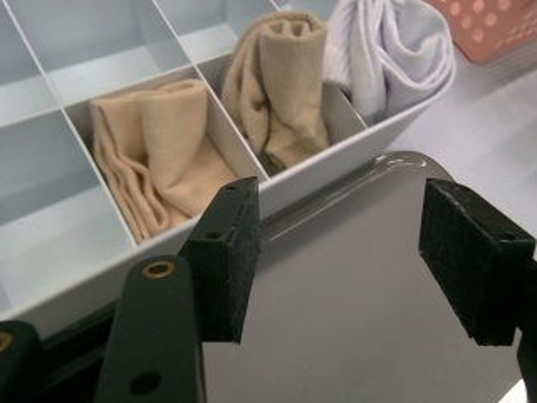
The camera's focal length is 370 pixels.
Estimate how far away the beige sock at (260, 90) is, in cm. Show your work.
Physical size ≈ 4.8 cm
Endpoints: (222, 91), (321, 90)
Size in pixels = √((321 - 222)² + (91 - 90)²) = 99 px
Distance from the camera = focal length × physical size / size in pixels = 370 × 4.8 / 99 = 17.9 cm
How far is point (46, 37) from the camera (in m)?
0.206
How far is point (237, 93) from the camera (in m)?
0.177
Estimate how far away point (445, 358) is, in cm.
20.9
